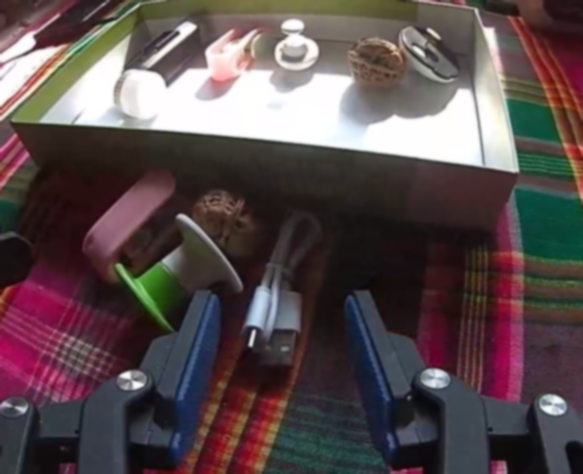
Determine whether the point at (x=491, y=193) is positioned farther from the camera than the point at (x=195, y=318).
yes
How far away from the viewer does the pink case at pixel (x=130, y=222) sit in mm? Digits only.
143
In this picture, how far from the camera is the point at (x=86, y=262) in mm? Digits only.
162
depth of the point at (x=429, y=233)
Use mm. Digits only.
154
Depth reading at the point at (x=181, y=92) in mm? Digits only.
228
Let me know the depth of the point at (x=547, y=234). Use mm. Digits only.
147
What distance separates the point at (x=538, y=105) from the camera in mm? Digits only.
198
